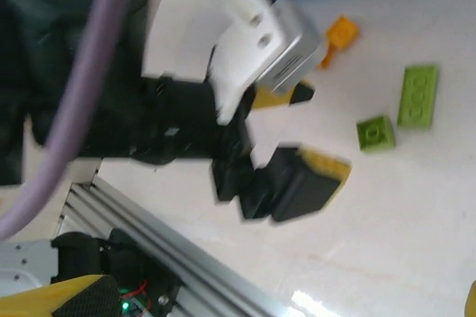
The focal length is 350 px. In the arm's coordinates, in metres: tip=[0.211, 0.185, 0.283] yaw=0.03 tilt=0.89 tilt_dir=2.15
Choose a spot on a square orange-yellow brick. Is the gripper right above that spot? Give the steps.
Square orange-yellow brick: at (340, 35)
Spot straight below the gripper: (455, 271)
Offset right in the picture: about -0.094 m
Offset up in the picture: about 0.268 m
Picture right, in the arm's axes = (cos(yaw), sin(yaw)) = (cos(0.03), sin(0.03)) = (1.000, 0.030)
Picture up, in the arm's axes = (-sin(yaw), cos(yaw)) = (-0.030, 1.000)
Move = offset right * picture right + offset up * picture up = -0.094 * (1.000, 0.030) + 0.268 * (-0.030, 1.000) = (-0.102, 0.265) m
Goal = tip + move = (0.211, 0.185) + (-0.102, 0.265) = (0.109, 0.450) m
Distance to move = sqrt((-0.102)^2 + 0.265^2) = 0.284 m
Lined up (within 0.02 m)? 0.284 >= 0.02, so no
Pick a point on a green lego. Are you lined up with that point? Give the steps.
Green lego: at (420, 78)
Spot straight below the gripper: (455, 271)
Offset right in the picture: about -0.009 m
Offset up in the picture: about 0.187 m
Picture right, in the arm's axes = (cos(yaw), sin(yaw)) = (cos(0.03), sin(0.03)) = (1.000, 0.030)
Picture up, in the arm's axes = (-sin(yaw), cos(yaw)) = (-0.030, 1.000)
Move = offset right * picture right + offset up * picture up = -0.009 * (1.000, 0.030) + 0.187 * (-0.030, 1.000) = (-0.015, 0.187) m
Goal = tip + move = (0.211, 0.185) + (-0.015, 0.187) = (0.196, 0.372) m
Distance to move = sqrt((-0.015)^2 + 0.187^2) = 0.188 m
Lined up (within 0.02 m)? 0.188 >= 0.02, so no
